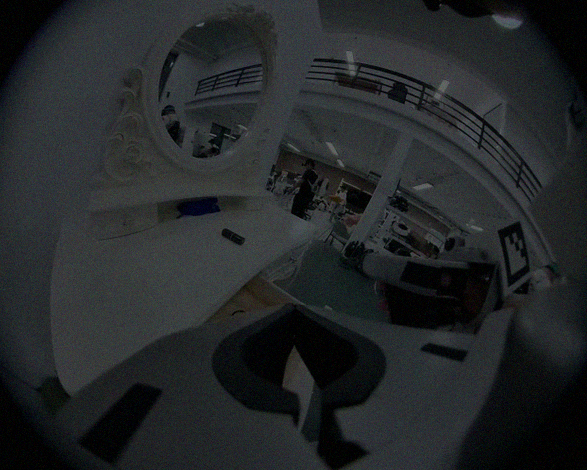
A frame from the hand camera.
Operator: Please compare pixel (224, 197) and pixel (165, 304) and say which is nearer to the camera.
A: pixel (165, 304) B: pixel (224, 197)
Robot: A
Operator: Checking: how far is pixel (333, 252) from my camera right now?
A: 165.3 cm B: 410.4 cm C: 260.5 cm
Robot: C
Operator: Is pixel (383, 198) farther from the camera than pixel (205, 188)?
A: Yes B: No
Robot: A
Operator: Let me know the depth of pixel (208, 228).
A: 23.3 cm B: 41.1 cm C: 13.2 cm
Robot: B
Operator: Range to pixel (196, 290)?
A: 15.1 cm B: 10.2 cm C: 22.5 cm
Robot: C
